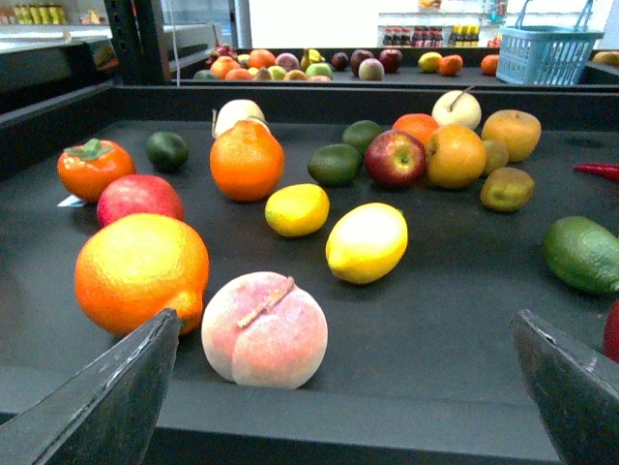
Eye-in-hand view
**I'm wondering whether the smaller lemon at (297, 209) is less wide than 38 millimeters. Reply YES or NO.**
NO.

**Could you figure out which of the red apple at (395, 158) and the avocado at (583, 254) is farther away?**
The red apple.

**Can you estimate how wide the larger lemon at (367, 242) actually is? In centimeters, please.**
9.3 centimeters.

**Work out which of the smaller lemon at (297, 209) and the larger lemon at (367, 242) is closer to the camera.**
The larger lemon.

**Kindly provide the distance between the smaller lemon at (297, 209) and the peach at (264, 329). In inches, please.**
8.4 inches.

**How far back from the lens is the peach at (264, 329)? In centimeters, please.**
23.3 centimeters.

